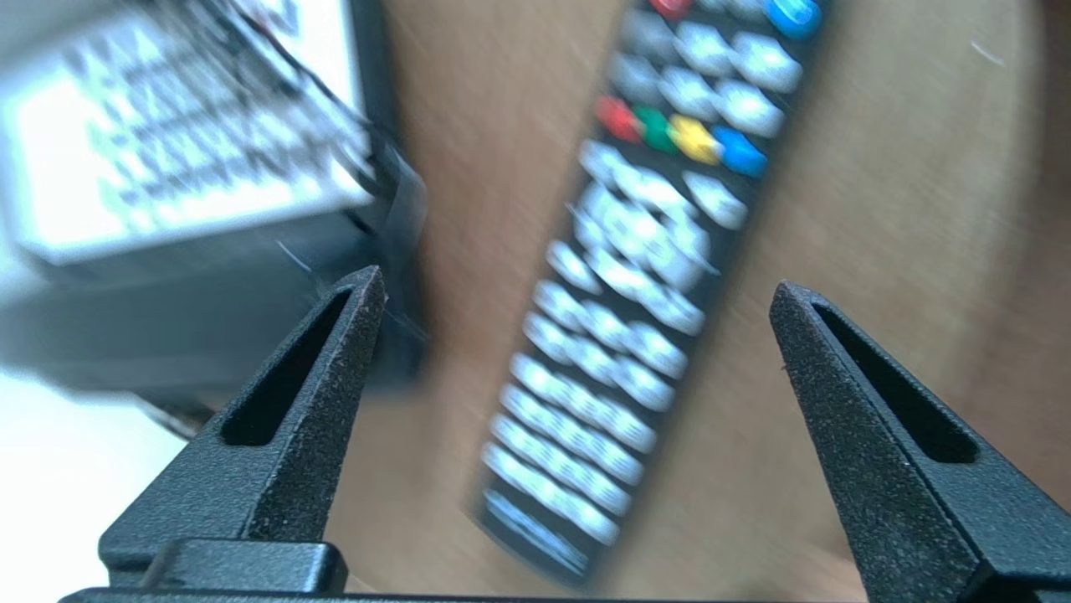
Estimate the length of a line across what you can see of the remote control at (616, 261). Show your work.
Physical size ≈ 5.1 cm
Edges: (560, 240), (717, 300)
Apparent size = √((717 − 560)² + (300 − 240)²) = 168 px
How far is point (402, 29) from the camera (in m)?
0.203
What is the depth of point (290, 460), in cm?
8.0
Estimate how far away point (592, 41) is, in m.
0.170
